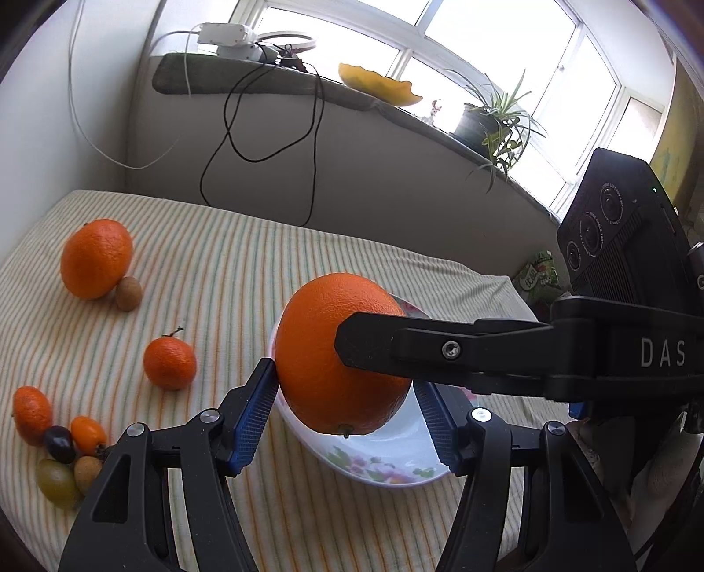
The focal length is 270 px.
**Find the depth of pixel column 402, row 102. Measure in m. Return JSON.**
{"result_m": 0.433}

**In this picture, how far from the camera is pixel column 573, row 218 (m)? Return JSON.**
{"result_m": 0.082}

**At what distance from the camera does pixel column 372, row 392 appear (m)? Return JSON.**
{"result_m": 0.090}

